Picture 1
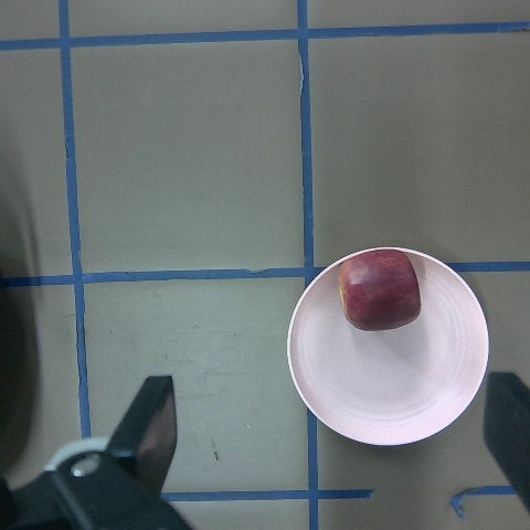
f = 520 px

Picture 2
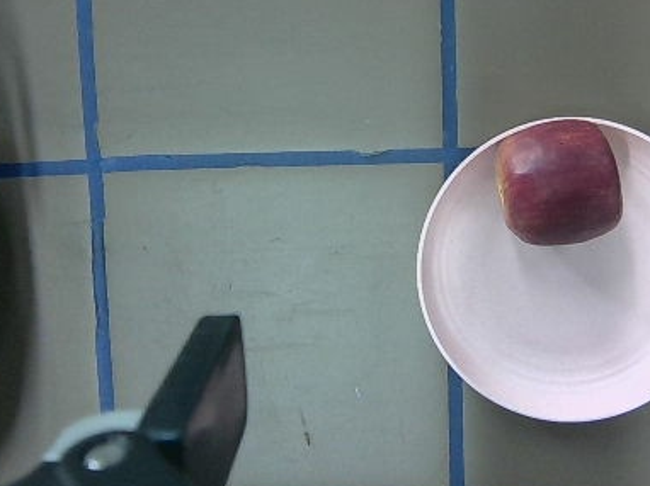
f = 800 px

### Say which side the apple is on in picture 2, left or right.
Right

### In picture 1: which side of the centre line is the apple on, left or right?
Right

